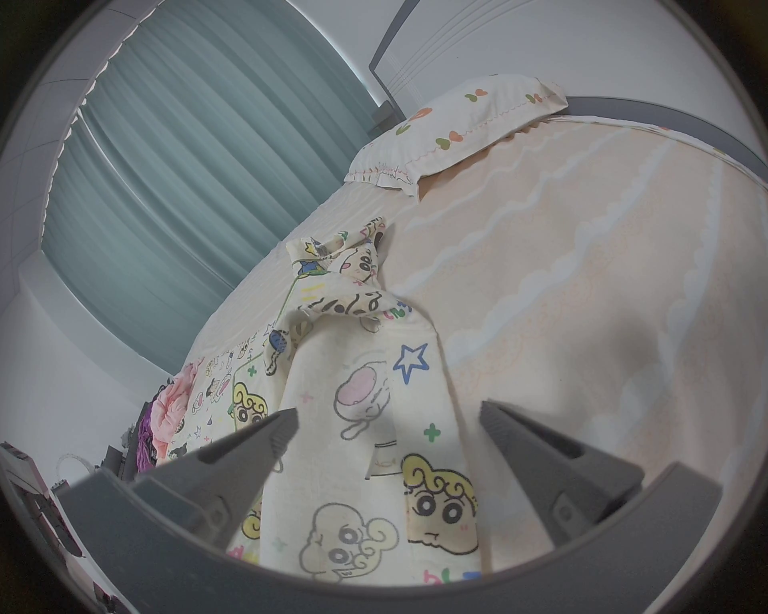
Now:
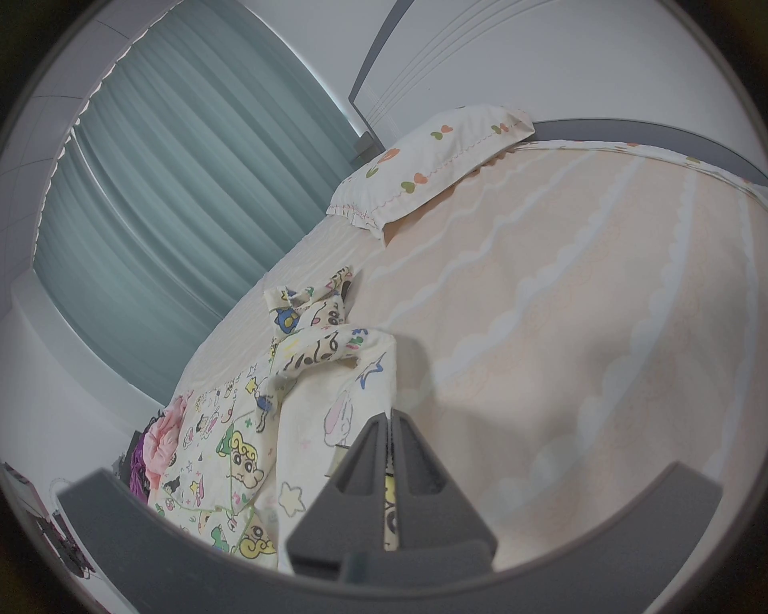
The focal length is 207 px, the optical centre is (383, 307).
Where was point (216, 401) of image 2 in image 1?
[228, 363]
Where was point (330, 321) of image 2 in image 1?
[362, 267]
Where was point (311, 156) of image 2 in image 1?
[328, 125]
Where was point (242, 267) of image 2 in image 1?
[256, 239]
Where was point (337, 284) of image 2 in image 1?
[370, 232]
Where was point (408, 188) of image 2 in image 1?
[443, 144]
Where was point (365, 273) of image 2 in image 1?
[398, 226]
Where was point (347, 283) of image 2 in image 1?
[379, 234]
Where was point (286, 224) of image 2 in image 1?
[301, 194]
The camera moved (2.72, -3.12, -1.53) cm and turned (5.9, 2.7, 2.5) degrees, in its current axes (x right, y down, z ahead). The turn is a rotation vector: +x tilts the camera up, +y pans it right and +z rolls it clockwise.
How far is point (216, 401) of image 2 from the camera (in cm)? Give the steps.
Same point in image 1: (228, 363)
Lens distortion: too large to triangulate
Depth ~ 31.4 cm
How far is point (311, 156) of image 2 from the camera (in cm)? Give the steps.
Same point in image 1: (328, 125)
Lens distortion: too large to triangulate
Depth ~ 113.0 cm
